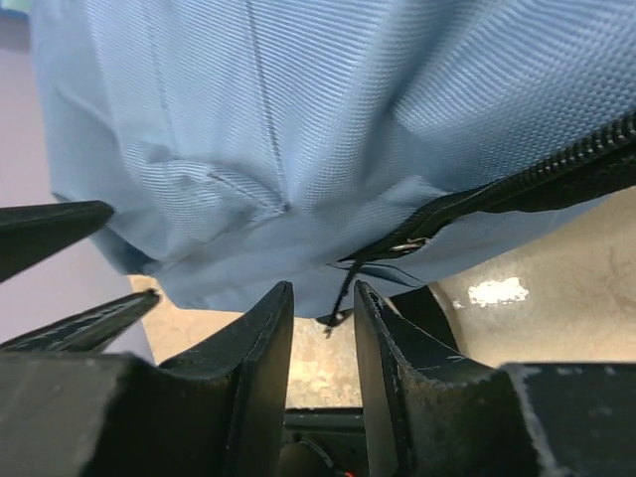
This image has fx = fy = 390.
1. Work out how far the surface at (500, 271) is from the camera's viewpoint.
About 234 millimeters
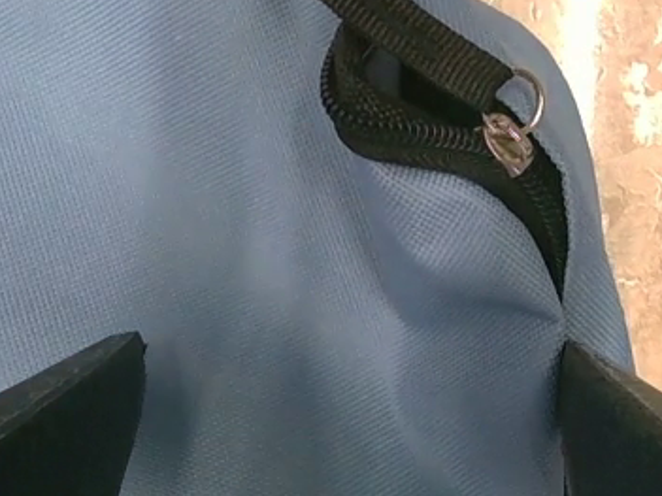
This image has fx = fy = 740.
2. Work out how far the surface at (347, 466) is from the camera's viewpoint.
About 160 millimeters
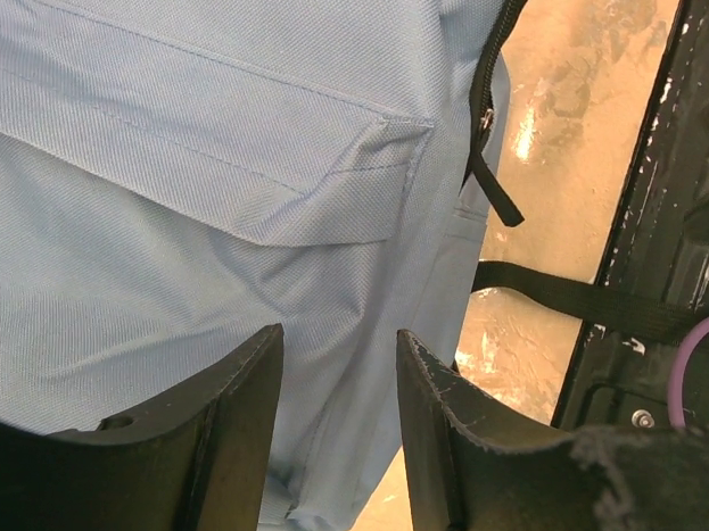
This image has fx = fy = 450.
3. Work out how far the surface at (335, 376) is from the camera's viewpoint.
About 175 millimeters
